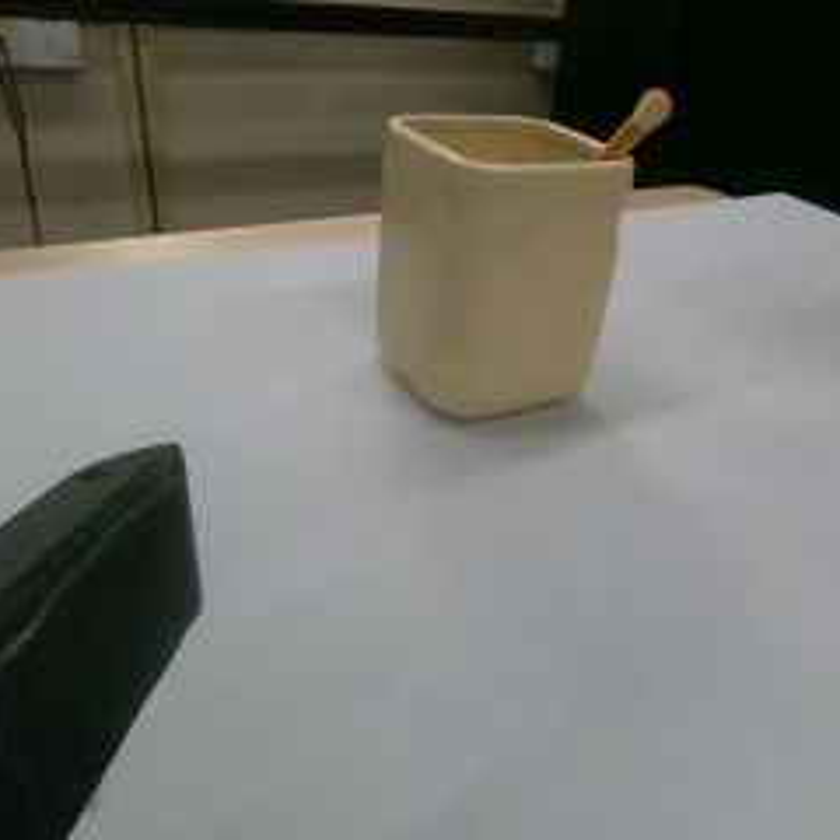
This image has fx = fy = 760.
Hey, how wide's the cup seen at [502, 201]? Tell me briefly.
The span of the cup seen at [502, 201] from edge to edge is 9.7 cm.
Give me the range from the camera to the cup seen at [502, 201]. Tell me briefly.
The cup seen at [502, 201] appears at a camera distance of 26.8 cm.
